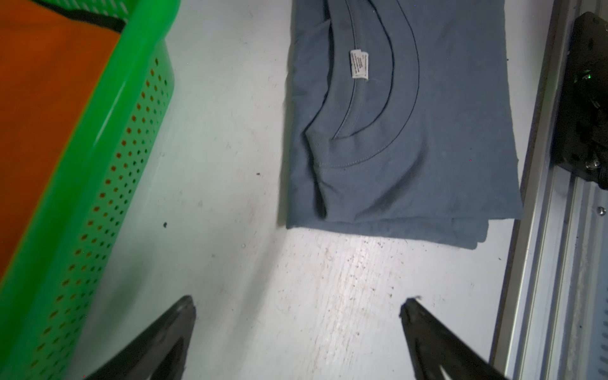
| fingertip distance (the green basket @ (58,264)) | 10.0 centimetres. |
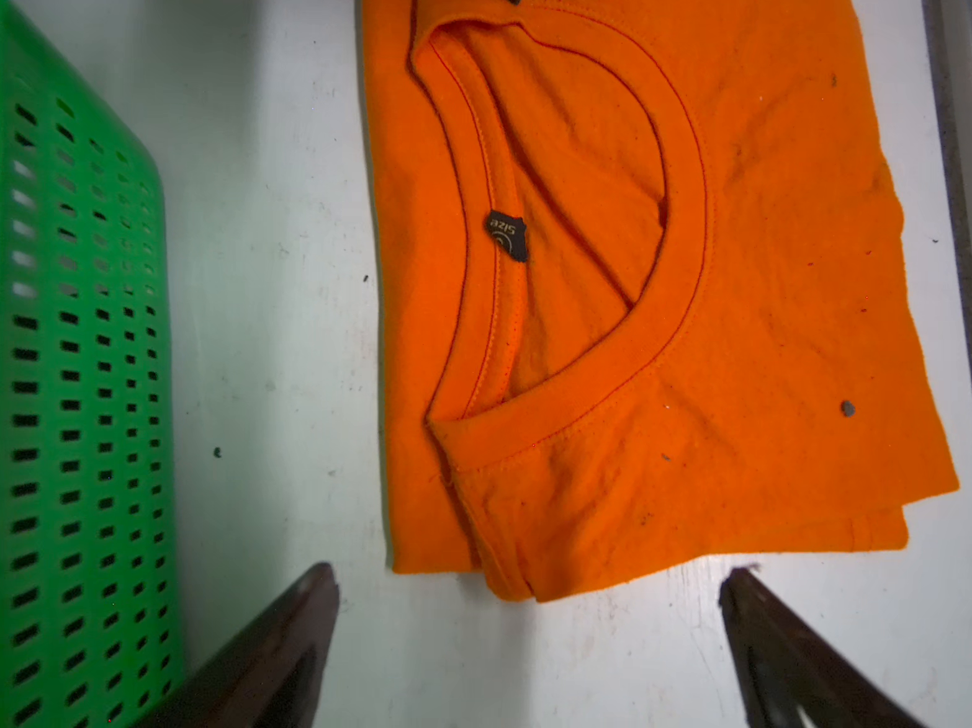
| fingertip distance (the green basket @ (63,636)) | 12.2 centimetres. |
